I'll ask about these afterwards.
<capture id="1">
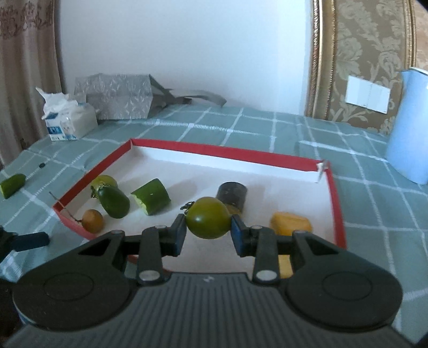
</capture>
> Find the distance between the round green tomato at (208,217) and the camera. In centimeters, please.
about 13.0 centimeters
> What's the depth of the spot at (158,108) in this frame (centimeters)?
about 52.0 centimeters
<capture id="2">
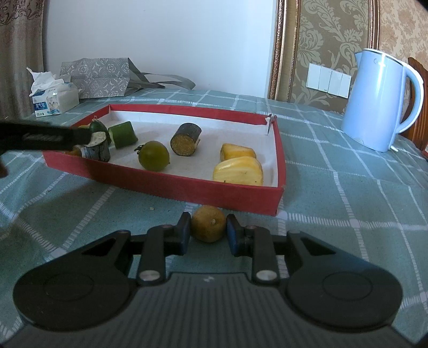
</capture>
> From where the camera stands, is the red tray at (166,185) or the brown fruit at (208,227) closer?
the brown fruit
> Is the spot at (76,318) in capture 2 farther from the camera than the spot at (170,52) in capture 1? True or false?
false
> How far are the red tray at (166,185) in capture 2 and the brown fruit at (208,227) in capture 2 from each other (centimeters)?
about 6.9 centimeters
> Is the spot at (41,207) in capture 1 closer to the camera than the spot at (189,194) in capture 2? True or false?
false
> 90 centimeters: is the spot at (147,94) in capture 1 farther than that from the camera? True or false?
false
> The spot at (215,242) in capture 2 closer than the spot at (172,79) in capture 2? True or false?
true
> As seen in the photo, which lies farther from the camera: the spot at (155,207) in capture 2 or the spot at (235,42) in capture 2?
the spot at (235,42) in capture 2
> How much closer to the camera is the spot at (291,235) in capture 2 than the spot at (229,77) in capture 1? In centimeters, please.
57.3 centimeters
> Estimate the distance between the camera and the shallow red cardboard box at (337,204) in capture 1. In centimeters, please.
about 18.0 centimeters
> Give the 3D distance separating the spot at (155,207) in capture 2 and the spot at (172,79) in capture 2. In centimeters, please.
about 51.5 centimeters
